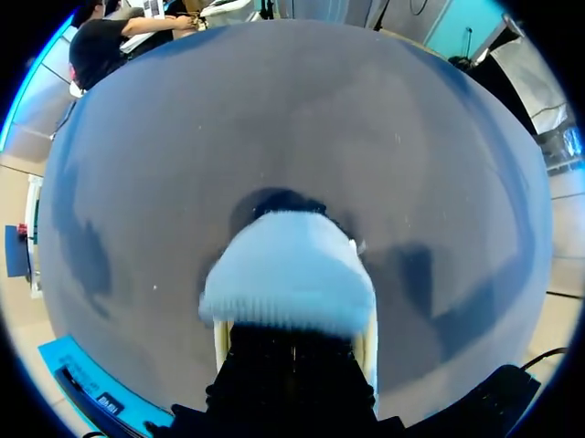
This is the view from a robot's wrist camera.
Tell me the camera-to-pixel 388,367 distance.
14.2 cm

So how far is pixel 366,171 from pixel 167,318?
24.0 cm

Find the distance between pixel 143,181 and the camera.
16.1 cm

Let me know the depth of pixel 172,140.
16.2 cm

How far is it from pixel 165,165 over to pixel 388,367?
31.3 cm

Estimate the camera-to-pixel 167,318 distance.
15.1 cm

